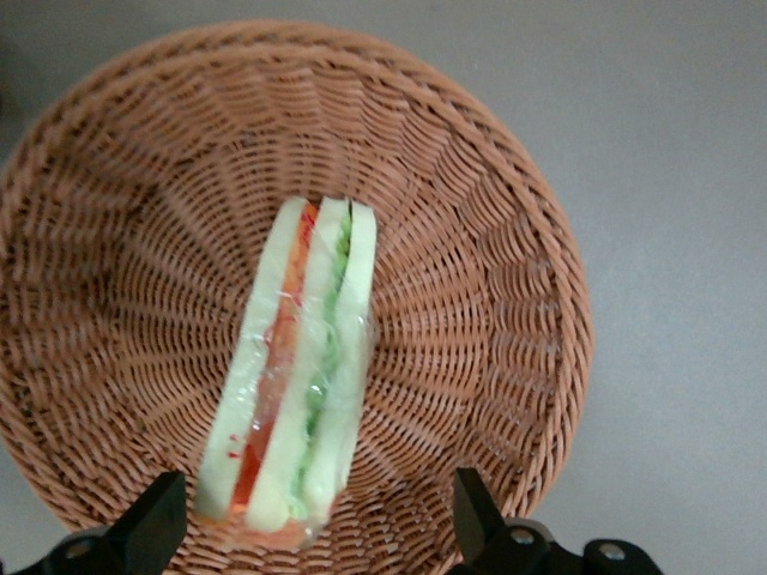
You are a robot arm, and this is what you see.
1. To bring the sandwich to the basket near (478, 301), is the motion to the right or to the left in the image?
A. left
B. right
B
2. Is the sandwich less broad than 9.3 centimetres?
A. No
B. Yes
B
